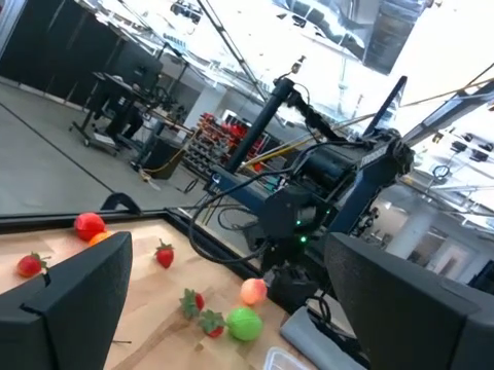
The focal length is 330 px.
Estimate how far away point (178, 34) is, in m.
4.766
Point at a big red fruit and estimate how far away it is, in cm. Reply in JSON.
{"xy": [89, 222], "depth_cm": 53.7}
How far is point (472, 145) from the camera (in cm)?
396.8
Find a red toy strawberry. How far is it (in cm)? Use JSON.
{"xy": [191, 301], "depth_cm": 49.7}
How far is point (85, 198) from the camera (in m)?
2.675
